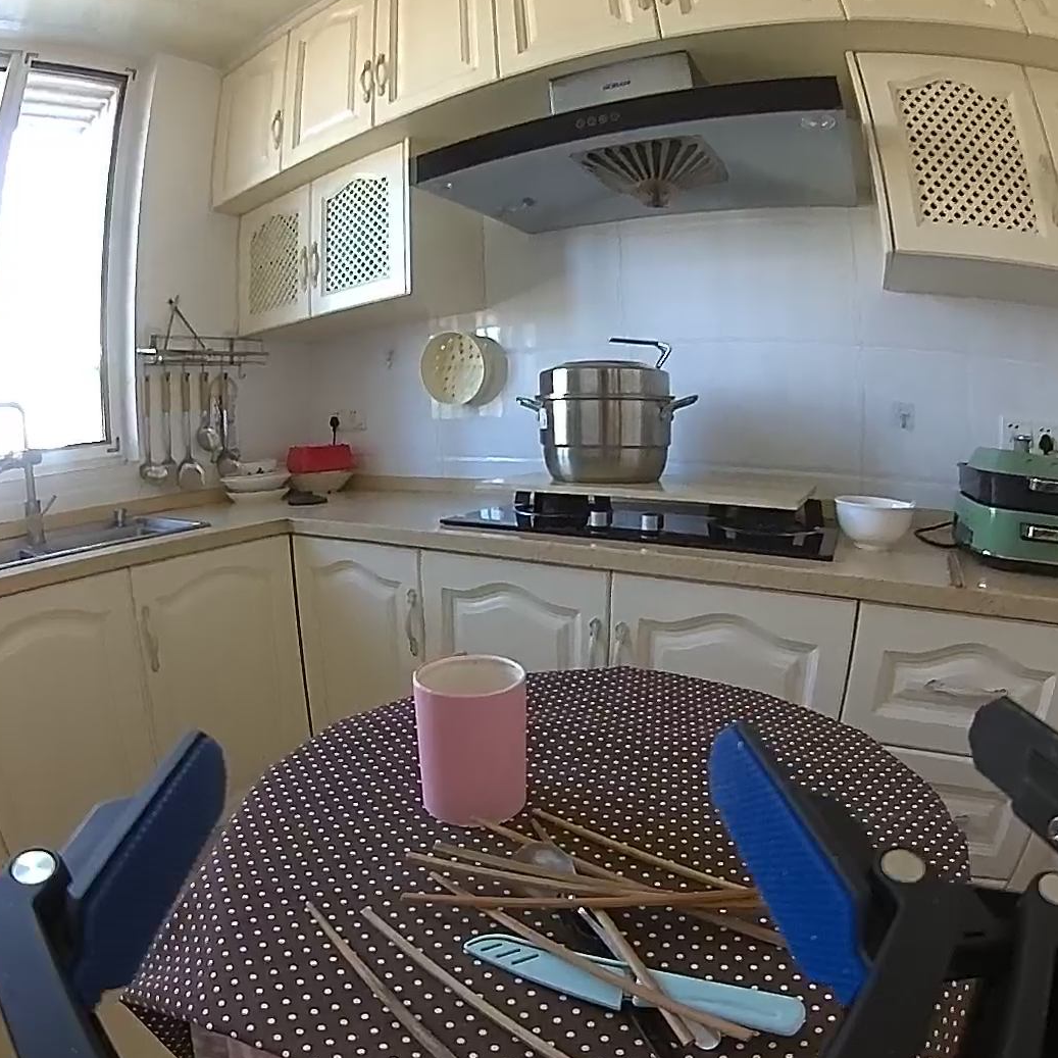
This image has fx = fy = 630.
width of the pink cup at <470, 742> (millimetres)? The estimated width of the pink cup at <470, 742> is 80 mm.
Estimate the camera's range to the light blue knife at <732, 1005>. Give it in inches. Relative to the camera, the light blue knife at <732, 1005> sits at a depth of 9.0 in.
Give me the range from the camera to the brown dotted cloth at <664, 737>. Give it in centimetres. The brown dotted cloth at <664, 737> has a depth from the camera of 55.6 cm.
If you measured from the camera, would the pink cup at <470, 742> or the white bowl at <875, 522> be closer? For the pink cup at <470, 742> versus the white bowl at <875, 522>, closer to the camera is the pink cup.
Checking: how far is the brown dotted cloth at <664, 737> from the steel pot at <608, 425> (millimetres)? The Euclidean distance from the brown dotted cloth at <664, 737> to the steel pot at <608, 425> measures 783 mm.
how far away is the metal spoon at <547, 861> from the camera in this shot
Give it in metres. Seen from the camera, the metal spoon at <547, 861> lies at a depth of 0.368 m.
